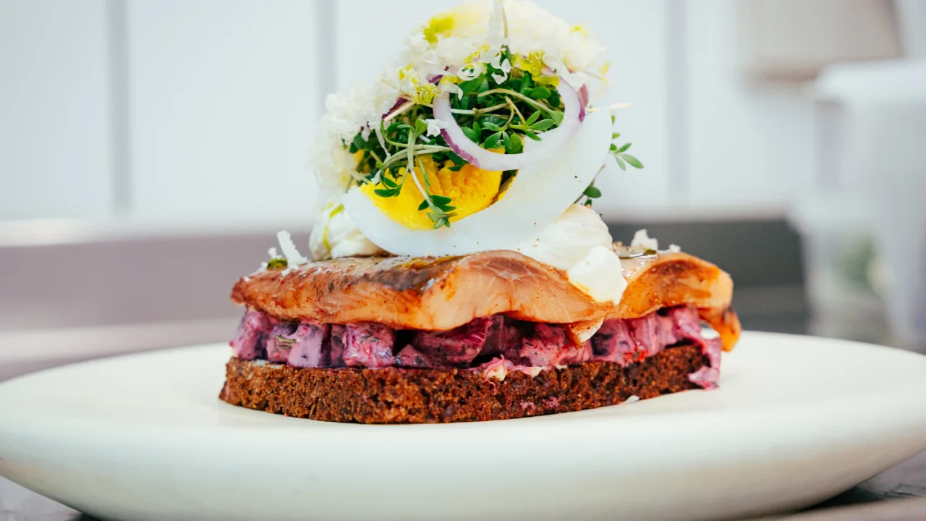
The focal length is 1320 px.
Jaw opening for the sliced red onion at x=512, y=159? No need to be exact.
3 centimetres
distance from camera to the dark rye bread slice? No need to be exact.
29 centimetres
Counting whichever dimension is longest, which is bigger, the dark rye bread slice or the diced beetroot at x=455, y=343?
the dark rye bread slice
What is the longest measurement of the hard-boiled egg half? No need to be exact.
6 centimetres
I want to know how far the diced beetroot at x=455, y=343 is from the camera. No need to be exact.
29 centimetres
